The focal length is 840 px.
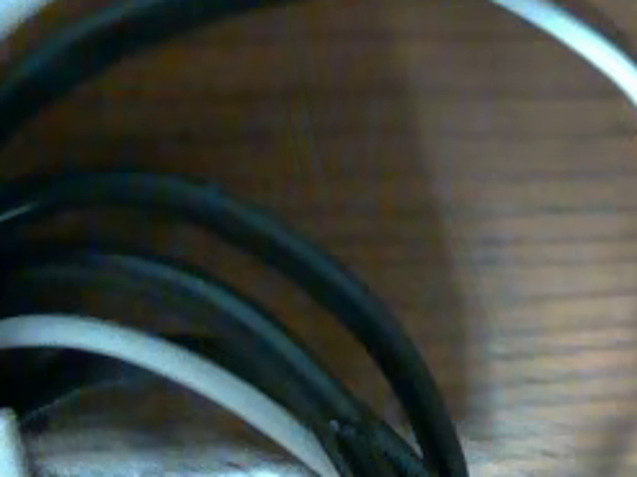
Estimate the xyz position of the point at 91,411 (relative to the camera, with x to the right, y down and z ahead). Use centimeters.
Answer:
(-2.6, 2.0, 10.2)

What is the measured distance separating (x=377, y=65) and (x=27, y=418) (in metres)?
0.057

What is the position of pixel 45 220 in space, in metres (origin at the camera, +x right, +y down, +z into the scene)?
(-0.029, -0.002, 0.097)

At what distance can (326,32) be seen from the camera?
0.311ft

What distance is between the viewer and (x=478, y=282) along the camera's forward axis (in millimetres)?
104

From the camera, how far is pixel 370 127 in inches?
3.85

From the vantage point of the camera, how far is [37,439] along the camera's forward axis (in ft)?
0.334

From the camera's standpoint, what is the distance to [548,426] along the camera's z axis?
11.1 cm

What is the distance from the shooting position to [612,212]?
0.104 metres

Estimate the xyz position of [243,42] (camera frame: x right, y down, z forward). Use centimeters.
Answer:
(-0.7, -2.1, 9.4)

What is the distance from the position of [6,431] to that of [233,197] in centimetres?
3.2

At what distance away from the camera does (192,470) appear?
105 mm

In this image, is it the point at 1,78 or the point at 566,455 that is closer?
the point at 1,78

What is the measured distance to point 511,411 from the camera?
0.109 m

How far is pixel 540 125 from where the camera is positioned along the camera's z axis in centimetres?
10.0

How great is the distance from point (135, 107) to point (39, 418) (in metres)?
0.038
